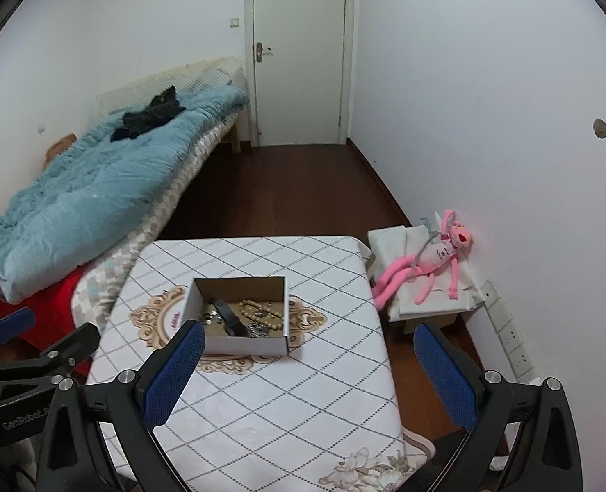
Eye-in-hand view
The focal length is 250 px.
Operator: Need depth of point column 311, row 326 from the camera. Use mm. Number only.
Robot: 427
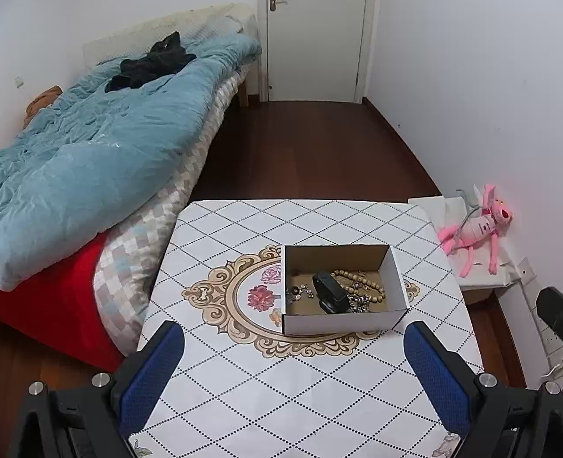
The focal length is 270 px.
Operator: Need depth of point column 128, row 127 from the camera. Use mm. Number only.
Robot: 532
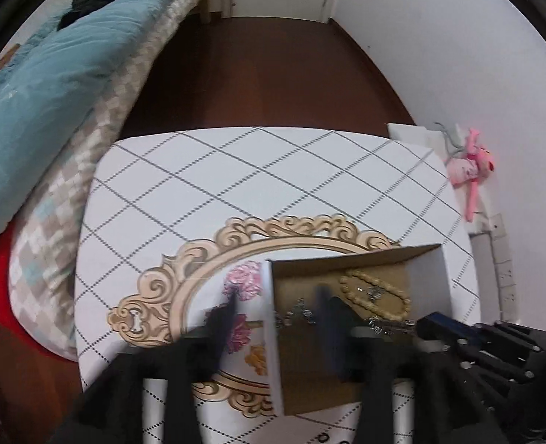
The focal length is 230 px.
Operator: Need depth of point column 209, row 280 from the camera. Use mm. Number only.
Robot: 210
